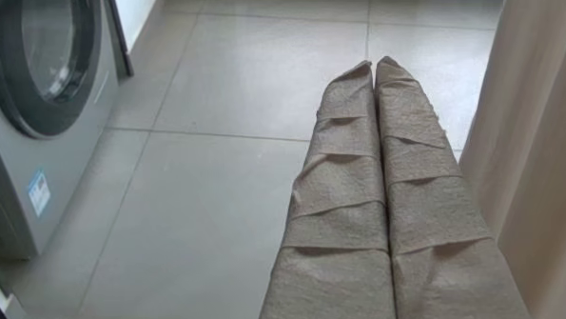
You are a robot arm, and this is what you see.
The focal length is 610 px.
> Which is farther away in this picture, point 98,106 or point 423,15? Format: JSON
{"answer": "point 423,15"}
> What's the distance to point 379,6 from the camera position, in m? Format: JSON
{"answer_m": 1.86}
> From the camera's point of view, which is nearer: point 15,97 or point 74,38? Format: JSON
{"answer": "point 15,97"}
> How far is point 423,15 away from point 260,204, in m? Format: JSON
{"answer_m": 0.81}
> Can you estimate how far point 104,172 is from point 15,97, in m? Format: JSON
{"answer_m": 0.41}
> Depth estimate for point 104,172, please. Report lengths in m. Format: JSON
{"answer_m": 1.54}
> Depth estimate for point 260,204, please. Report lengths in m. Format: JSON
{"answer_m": 1.46}
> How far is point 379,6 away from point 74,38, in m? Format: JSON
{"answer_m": 0.93}
